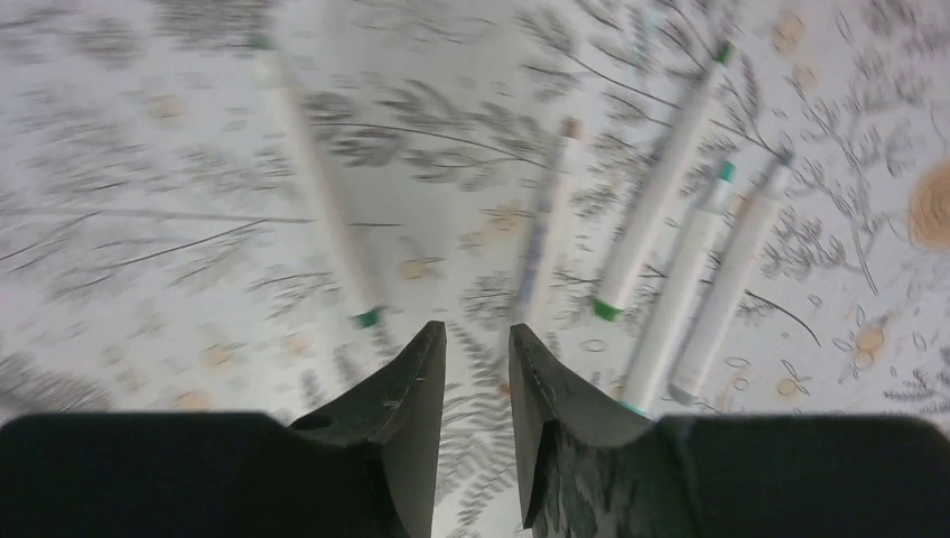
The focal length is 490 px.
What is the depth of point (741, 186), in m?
0.198
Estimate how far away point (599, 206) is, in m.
0.195
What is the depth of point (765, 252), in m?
0.205
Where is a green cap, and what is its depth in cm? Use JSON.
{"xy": [605, 311], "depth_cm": 19.6}
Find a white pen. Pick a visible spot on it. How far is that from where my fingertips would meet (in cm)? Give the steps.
Where the fingertips would meet: pixel (477, 334), depth ≈ 14.9 cm
White pen: pixel (622, 275), depth ≈ 19.3 cm
Ahead = object depth - fingertip depth = 19.3 - 14.9 = 4.4 cm
Right of the fingertips ≈ 5.8 cm
Down from the fingertips ≈ -1.8 cm
Distance = √(ahead² + right² + down²) = √(4.4² + 5.8² + (-1.8)²) = 7.5 cm
